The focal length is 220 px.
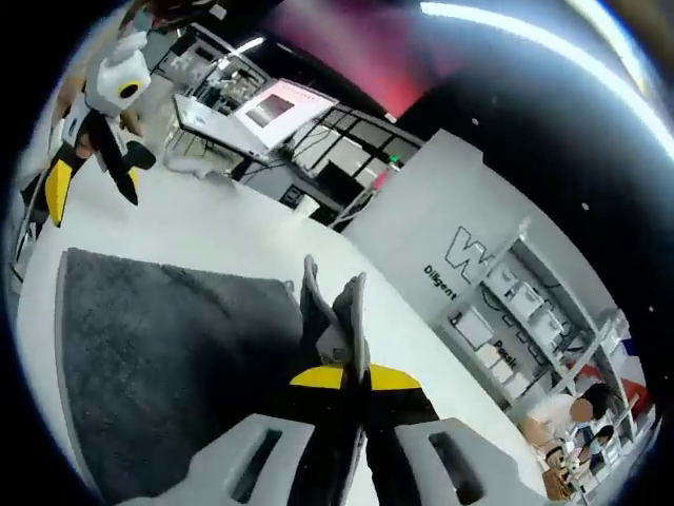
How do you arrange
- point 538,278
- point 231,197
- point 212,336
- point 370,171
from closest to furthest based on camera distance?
point 212,336, point 231,197, point 538,278, point 370,171

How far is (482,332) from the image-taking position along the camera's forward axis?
190.6 cm

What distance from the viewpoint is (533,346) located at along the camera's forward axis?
1.853m

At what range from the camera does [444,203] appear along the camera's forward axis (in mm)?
2585

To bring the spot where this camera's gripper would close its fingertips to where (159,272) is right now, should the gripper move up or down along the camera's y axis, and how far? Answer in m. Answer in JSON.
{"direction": "up", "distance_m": 0.044}

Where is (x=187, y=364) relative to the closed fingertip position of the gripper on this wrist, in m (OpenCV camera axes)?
(-0.150, 0.032, 0.010)

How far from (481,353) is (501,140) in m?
2.422

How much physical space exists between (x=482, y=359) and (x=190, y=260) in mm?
2411

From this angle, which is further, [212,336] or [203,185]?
[203,185]

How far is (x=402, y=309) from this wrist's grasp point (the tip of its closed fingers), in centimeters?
77.9

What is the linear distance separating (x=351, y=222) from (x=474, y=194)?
169.6cm

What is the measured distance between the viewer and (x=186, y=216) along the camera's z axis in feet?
0.992

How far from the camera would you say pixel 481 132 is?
209.8 centimetres

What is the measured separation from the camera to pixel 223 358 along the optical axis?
174 mm

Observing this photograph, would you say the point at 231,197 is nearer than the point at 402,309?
Yes

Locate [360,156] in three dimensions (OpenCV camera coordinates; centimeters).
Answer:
(19.7, -196.6, 384.8)

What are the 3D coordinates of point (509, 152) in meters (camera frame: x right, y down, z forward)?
(1.932, -1.329, 1.957)

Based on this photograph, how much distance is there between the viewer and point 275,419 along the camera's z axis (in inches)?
2.26

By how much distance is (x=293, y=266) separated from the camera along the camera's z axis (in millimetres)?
478

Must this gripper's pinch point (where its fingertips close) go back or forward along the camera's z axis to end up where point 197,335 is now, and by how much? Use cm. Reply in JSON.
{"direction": "forward", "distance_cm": 4.0}

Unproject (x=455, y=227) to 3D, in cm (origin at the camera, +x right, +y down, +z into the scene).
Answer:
(130.8, -42.8, 253.5)

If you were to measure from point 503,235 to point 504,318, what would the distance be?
3.302 feet

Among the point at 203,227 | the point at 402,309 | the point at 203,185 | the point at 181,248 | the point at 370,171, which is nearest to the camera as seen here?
the point at 181,248

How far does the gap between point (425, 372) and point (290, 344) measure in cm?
41.9

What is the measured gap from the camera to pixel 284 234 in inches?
23.02

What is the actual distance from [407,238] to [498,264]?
3.909 feet

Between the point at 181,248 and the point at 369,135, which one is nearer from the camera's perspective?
the point at 181,248
